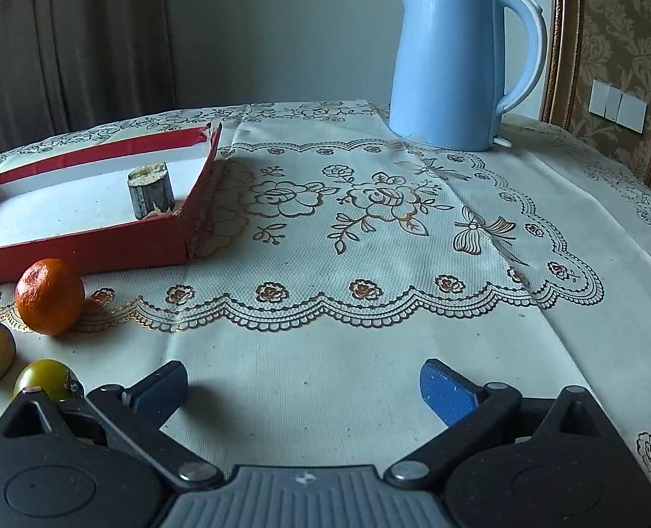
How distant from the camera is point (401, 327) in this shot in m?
0.181

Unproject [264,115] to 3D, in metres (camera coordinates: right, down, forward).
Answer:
(-0.090, -0.227, 0.513)

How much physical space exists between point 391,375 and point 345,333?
0.107 ft

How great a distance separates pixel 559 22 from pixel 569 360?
0.875 metres

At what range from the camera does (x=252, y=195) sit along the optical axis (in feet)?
0.949

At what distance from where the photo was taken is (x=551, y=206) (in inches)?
12.06

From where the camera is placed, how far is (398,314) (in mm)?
188

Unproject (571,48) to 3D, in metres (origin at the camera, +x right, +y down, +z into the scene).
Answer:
(0.604, -0.528, 0.606)

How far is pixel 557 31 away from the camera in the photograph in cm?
60.0

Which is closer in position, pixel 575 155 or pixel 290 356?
pixel 290 356

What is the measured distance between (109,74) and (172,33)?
29.1 cm

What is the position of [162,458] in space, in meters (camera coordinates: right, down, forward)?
(-0.031, 0.037, 0.056)

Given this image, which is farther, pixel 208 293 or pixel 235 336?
pixel 208 293

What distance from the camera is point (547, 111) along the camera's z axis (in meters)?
0.727

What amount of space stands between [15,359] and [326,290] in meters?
0.188

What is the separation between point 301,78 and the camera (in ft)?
3.390

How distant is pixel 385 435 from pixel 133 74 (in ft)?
4.270

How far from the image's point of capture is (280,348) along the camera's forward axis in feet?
0.547

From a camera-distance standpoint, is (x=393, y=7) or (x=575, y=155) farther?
(x=393, y=7)

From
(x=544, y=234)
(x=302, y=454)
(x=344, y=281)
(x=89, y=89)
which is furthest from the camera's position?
(x=89, y=89)

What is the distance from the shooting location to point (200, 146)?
1.125 ft

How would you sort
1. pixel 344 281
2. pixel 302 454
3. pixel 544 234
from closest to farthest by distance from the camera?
pixel 302 454 < pixel 344 281 < pixel 544 234

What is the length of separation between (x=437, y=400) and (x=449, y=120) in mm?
380
